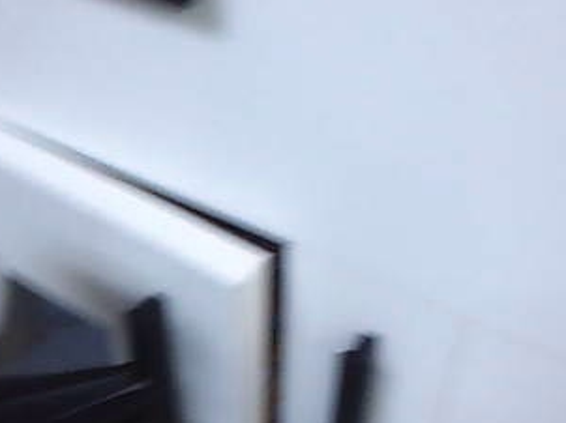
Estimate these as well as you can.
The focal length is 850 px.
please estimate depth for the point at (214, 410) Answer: I'd say 0.369 m.
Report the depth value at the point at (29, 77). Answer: The point at (29, 77) sits about 0.316 m away.
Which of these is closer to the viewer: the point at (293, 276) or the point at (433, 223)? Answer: Going with the point at (433, 223).
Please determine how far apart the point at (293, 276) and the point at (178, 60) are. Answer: Roughly 0.089 m in a straight line.
